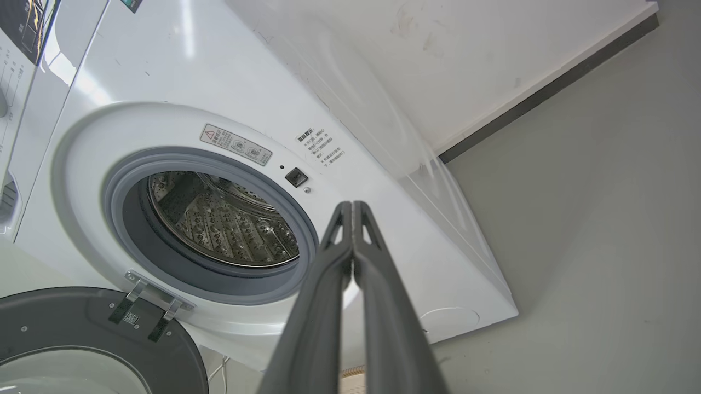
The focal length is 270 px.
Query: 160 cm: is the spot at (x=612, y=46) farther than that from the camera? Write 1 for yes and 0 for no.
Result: 0
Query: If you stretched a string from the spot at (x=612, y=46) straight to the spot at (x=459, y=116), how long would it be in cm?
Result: 43.7
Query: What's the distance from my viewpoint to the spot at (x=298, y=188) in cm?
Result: 36.0
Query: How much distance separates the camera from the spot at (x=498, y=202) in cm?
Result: 71.8
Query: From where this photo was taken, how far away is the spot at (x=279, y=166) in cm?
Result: 34.1
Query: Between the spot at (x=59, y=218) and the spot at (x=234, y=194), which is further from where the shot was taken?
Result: spot at (x=234, y=194)
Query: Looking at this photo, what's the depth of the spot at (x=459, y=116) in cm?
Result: 87.8
